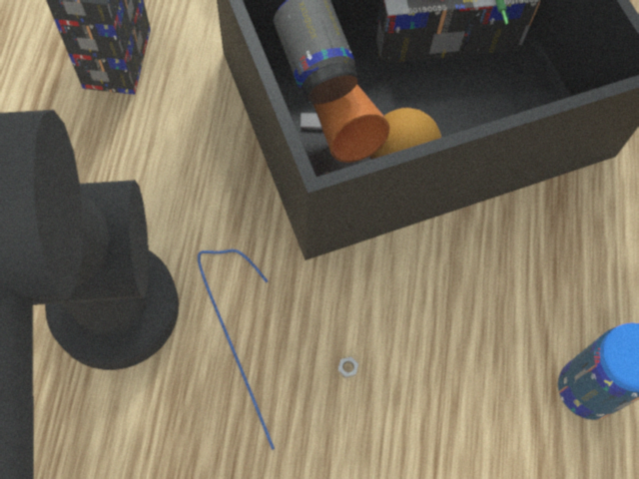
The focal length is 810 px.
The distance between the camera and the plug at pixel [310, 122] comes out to 38.2 inches.
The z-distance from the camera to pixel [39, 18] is 40.5 inches.
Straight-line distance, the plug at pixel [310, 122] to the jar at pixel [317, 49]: 6.5 inches.
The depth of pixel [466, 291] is 35.5 inches.
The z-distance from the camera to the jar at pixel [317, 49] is 32.0 inches.
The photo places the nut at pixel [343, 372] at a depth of 33.4 inches.
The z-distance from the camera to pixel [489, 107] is 39.2 inches.
